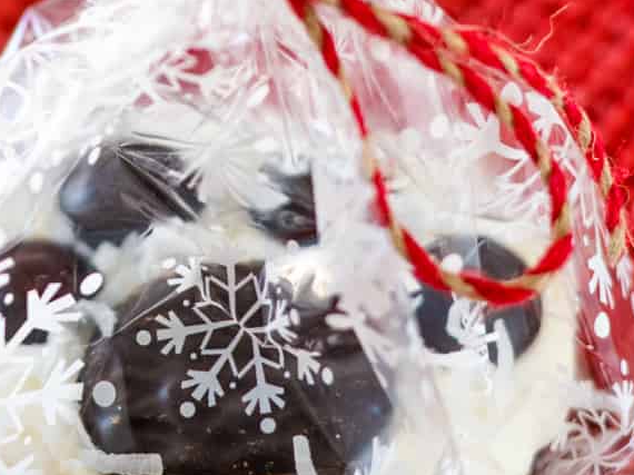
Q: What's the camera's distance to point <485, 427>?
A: 369 mm.
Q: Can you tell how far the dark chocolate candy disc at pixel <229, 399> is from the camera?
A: 362 mm.
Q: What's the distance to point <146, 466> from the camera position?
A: 362 mm.
